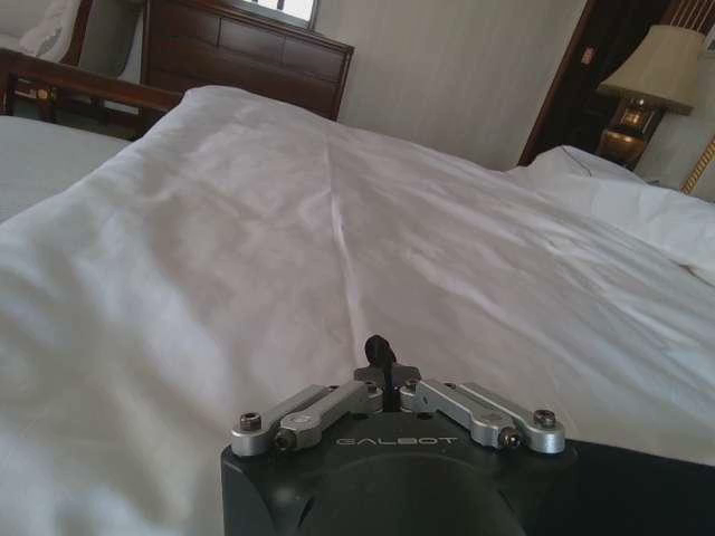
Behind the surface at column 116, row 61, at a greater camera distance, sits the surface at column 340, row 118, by 0.63 meters.
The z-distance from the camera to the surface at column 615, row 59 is 3.03 meters.
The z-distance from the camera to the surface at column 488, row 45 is 3.14 meters.
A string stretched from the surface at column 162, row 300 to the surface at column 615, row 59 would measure 3.64 meters.
